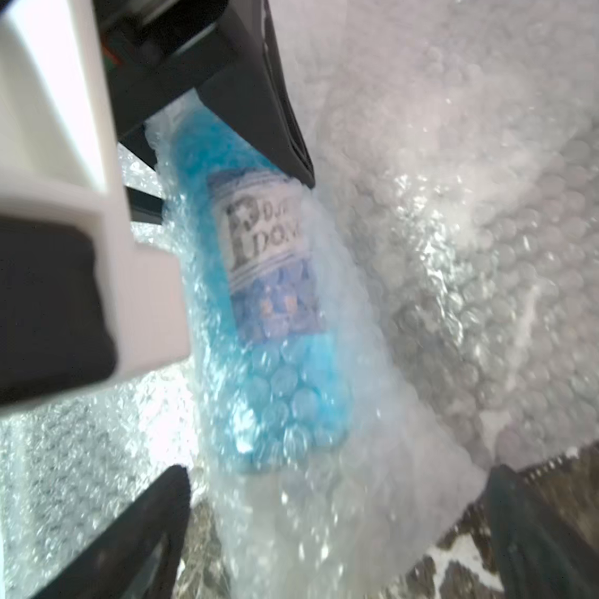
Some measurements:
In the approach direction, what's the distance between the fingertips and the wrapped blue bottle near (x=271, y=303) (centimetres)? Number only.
5.3
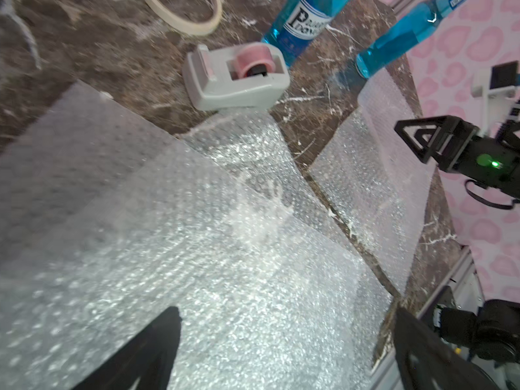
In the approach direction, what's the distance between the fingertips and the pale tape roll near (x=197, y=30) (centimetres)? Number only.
24.8
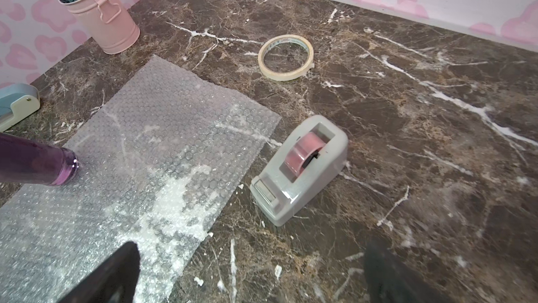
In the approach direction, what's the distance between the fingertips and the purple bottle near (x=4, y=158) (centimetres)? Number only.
15.3
